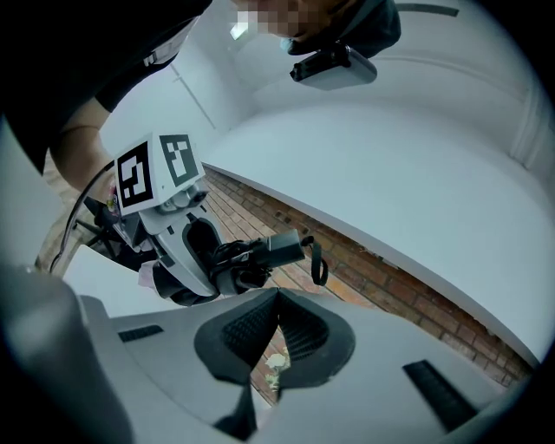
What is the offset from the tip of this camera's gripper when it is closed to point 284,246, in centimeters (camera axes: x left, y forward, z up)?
(-1.2, 1.9, 2.9)

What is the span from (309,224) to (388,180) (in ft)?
1.25

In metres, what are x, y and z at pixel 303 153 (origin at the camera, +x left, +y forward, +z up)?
(-0.141, 0.698, 0.390)

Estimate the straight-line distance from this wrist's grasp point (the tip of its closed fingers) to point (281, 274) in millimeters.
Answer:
444

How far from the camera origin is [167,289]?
0.428ft

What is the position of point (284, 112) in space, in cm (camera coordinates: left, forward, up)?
(-7.6, 149.2, 150.2)

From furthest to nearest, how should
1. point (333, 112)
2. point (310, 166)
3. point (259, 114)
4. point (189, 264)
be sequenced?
point (259, 114) > point (333, 112) > point (310, 166) > point (189, 264)

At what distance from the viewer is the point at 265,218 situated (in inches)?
28.59

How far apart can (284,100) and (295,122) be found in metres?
1.23

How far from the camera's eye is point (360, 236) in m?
0.38

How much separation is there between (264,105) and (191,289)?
2993 mm

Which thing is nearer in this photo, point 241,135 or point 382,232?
point 382,232

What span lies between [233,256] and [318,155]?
68.6 centimetres

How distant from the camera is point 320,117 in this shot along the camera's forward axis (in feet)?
3.14

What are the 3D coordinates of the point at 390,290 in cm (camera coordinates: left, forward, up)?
(-37.2, 33.1, -22.9)

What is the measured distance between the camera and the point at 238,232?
74.3 centimetres

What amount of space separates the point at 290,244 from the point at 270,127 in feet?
5.12

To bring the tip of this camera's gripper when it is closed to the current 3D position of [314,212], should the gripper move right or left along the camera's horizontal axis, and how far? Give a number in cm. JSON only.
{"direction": "right", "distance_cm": 14.4}

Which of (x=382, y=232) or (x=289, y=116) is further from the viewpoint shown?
(x=289, y=116)

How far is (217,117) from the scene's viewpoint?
1895mm

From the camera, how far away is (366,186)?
428 mm

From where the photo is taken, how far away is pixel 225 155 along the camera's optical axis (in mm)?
1292

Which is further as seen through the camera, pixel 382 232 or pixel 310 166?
pixel 310 166

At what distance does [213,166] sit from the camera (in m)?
1.29

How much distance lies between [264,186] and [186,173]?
0.59 m

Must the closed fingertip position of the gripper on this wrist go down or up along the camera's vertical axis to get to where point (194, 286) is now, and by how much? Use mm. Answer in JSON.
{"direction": "down", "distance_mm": 19}

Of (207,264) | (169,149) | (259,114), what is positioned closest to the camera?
(169,149)
